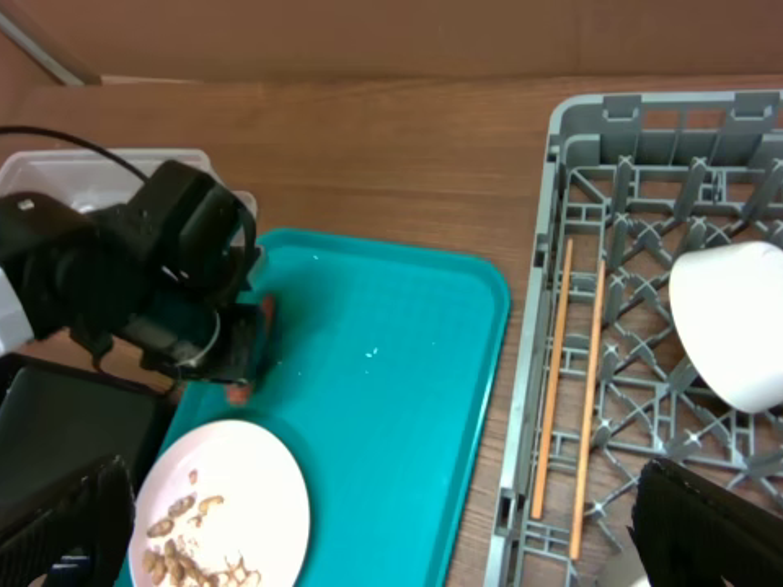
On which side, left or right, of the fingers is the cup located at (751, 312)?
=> Right.
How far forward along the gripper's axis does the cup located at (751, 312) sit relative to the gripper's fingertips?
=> 9 inches.
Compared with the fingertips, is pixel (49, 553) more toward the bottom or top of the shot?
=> Bottom.
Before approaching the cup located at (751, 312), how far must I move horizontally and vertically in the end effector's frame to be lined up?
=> Right 9 inches / down 3 inches.
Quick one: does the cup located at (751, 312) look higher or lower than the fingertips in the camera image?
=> Higher.
